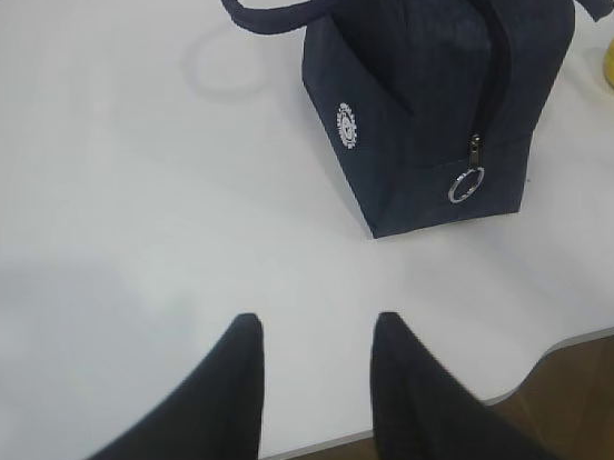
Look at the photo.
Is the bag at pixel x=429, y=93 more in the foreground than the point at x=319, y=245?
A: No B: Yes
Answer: B
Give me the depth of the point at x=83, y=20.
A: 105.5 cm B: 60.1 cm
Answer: B
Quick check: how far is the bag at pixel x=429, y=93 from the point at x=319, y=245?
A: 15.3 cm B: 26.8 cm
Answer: A
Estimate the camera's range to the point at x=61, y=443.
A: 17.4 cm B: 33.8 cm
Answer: B
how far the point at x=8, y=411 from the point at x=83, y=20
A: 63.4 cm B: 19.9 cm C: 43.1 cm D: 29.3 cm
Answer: C
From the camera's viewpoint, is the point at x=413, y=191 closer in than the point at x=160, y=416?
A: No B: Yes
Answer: A
